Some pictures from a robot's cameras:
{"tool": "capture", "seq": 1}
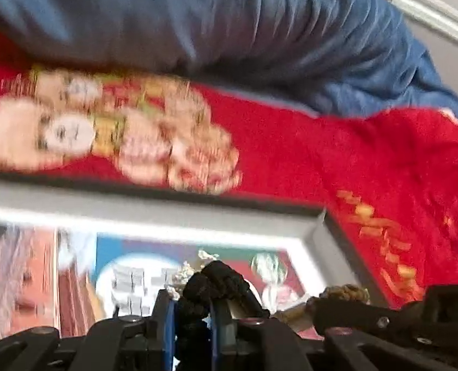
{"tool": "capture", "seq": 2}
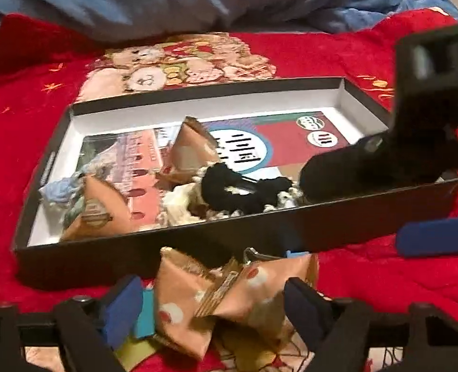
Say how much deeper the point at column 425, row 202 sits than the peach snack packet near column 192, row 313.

2.3 inches

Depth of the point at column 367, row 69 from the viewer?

20.7 inches

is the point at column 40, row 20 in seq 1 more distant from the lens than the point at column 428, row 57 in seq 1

no

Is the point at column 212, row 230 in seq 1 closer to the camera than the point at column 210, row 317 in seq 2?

no

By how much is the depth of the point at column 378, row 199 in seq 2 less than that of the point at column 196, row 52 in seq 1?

15.3 inches

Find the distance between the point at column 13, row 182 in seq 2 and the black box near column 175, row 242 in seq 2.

7.7 inches

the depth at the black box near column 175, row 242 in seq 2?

8.0 inches

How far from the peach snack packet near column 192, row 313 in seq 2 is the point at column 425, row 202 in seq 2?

7.2 inches

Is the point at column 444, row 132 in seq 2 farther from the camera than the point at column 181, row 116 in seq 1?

no

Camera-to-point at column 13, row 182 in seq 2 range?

11.4 inches

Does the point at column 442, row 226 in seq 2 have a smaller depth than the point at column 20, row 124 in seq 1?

yes

